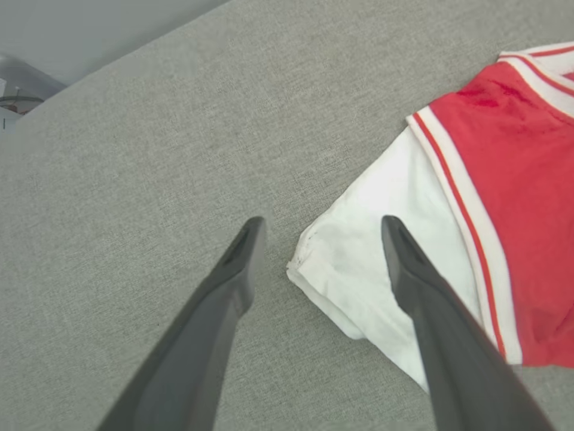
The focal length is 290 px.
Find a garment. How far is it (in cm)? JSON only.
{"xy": [558, 142], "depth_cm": 17.5}
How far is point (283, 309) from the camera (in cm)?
18.5
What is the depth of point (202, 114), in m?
0.208
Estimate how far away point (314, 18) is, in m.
0.212
